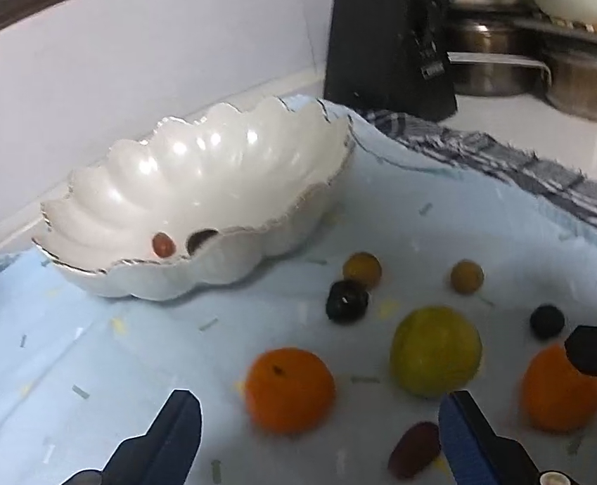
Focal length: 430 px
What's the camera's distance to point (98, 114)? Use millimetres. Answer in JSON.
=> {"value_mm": 421}
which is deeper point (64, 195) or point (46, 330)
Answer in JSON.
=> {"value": "point (64, 195)"}
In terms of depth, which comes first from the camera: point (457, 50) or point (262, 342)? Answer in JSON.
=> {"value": "point (262, 342)"}
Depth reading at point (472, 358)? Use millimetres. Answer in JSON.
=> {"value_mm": 192}
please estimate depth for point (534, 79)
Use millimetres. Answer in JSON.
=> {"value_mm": 529}
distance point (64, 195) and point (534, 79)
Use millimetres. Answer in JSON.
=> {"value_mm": 632}
